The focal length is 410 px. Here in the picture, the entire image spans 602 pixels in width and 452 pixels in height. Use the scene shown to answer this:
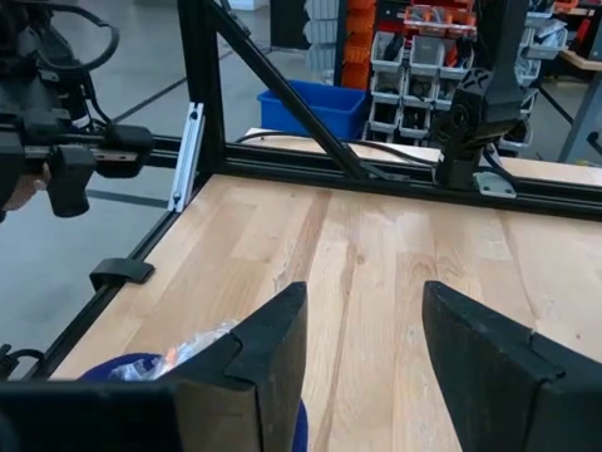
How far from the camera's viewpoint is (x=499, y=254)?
477mm

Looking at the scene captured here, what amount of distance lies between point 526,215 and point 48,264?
172.7 cm

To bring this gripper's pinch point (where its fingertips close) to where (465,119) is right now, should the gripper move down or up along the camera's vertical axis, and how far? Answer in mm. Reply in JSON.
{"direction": "up", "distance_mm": 151}

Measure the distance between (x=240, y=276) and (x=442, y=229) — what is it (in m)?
0.266

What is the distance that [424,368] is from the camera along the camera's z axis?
1.136ft

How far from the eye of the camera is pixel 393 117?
2172 millimetres

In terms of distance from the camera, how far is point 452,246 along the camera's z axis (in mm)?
487

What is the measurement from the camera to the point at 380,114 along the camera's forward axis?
219.3 centimetres

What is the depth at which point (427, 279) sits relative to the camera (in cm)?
44.0

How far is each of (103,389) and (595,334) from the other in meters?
0.467

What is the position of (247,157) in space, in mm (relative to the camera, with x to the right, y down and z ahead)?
(-82, -106, 637)

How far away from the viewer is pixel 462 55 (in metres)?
1.893

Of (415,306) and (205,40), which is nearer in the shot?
(415,306)

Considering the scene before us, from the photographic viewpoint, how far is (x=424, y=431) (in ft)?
0.987

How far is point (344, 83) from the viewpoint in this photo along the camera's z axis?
2.548 m

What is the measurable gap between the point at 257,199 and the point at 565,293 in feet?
1.286

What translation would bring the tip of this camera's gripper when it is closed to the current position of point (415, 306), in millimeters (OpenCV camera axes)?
(100, 63, 298)

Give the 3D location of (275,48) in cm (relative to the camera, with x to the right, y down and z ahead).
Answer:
(-27.0, -190.2, 436.3)

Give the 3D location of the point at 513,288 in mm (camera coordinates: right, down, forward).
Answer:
(233, 68, 430)

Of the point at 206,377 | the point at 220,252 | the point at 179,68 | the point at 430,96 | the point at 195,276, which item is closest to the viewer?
the point at 206,377

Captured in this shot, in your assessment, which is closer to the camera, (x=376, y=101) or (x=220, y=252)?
(x=220, y=252)

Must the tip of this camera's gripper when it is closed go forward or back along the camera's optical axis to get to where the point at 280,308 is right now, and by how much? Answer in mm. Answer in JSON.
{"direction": "back", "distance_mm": 22}

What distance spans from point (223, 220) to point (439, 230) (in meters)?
0.278

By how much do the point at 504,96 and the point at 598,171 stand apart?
0.317m

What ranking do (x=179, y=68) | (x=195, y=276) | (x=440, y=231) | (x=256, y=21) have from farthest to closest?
(x=256, y=21), (x=179, y=68), (x=440, y=231), (x=195, y=276)

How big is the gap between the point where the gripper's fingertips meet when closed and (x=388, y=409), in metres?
0.248

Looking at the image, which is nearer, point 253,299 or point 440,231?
point 253,299
